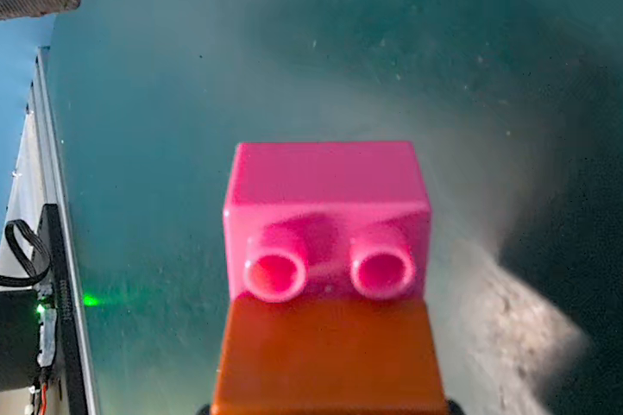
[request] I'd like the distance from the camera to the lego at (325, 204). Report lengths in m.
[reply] 0.088 m
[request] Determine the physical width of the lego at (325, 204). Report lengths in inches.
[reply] 1.2 in
